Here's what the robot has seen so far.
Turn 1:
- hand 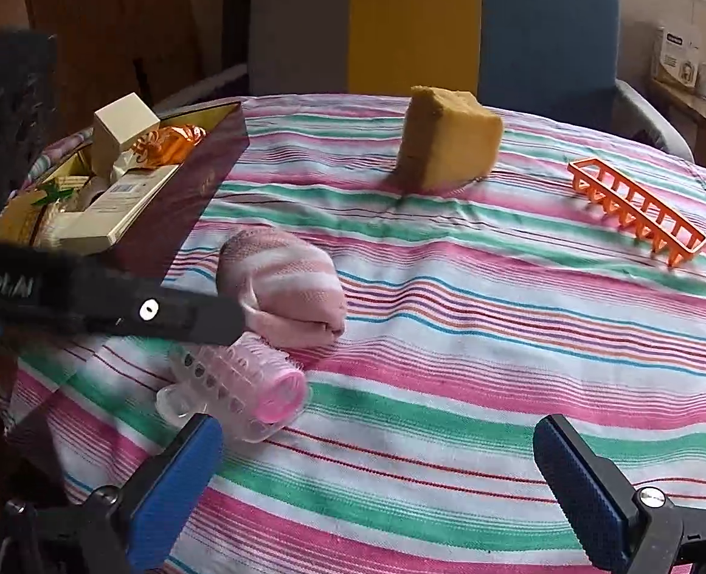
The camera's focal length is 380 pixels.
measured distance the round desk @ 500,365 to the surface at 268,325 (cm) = 10.9
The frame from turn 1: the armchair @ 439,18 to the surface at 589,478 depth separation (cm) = 72.2
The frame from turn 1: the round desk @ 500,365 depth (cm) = 16.6
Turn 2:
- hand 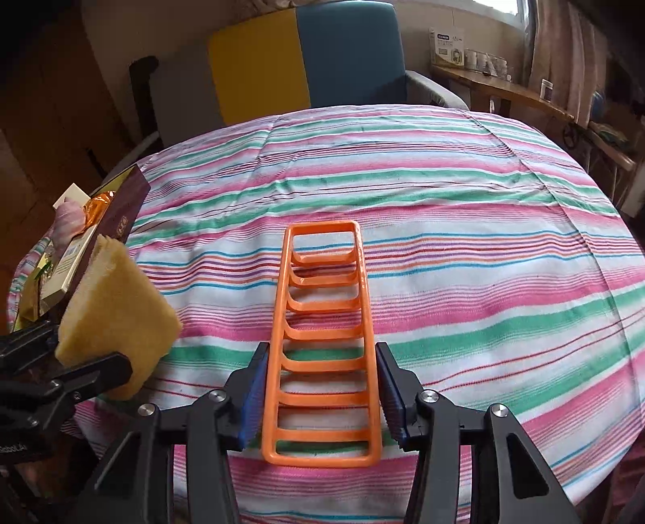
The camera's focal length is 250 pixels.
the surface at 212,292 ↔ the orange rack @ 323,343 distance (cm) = 9.0
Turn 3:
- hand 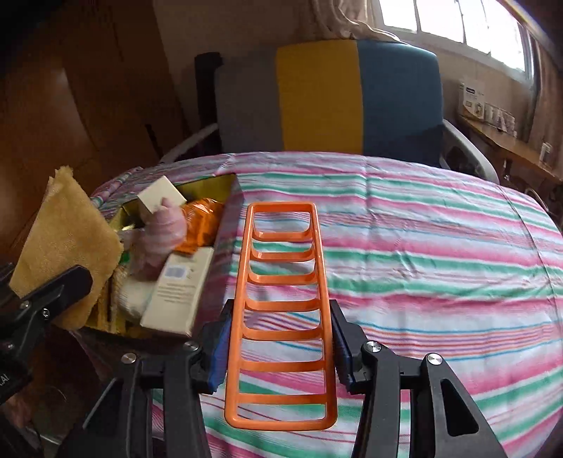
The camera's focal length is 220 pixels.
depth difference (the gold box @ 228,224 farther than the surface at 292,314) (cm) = 6.2
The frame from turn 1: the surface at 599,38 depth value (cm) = 64.1
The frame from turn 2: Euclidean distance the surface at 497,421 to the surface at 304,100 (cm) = 102.9
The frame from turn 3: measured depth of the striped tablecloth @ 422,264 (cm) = 22.1
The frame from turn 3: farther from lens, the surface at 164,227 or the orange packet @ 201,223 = orange packet @ 201,223
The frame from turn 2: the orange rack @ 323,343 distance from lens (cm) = 13.4
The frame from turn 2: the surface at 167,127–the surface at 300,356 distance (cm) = 127.0
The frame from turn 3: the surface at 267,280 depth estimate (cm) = 13.0
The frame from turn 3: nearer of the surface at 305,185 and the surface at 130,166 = surface at 305,185
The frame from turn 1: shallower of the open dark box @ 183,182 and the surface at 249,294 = surface at 249,294
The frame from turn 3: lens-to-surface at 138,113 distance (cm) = 94.2
